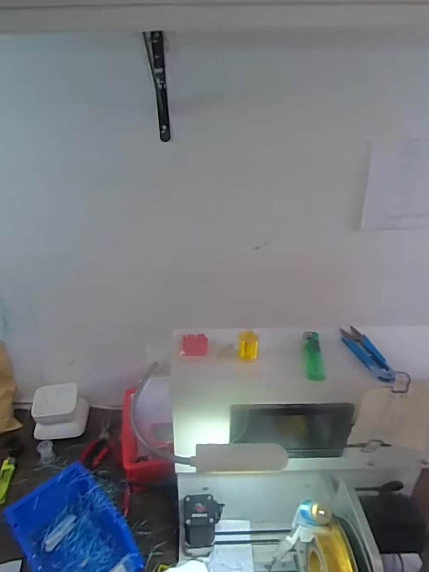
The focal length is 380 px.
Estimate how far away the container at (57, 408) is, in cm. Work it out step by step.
Edge pixels: (31, 411), (89, 411)
Actual size ≈ 11.5 cm
Apparent size = 89 − 31 = 58 px
Depth = focal length × actual size / apparent size = 380 × 11.5 / 58 = 75.3 cm
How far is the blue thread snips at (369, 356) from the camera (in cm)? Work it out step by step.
Edge pixels: (341, 328), (391, 382)
Actual size ≈ 8.7 cm
Apparent size = √((391 − 341)² + (382 − 328)²) = 74 px
Depth = focal length × actual size / apparent size = 380 × 8.7 / 74 = 44.7 cm
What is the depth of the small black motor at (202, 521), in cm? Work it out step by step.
Edge pixels: (204, 493), (202, 556)
Actual size ≈ 9.1 cm
Apparent size = √((204 − 202)² + (556 − 493)²) = 63 px
Depth = focal length × actual size / apparent size = 380 × 9.1 / 63 = 54.9 cm
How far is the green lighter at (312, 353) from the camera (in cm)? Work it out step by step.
Edge pixels: (309, 331), (316, 381)
Actual size ≈ 5.9 cm
Apparent size = √((316 − 309)² + (381 − 331)²) = 50 px
Depth = focal length × actual size / apparent size = 380 × 5.9 / 50 = 44.8 cm
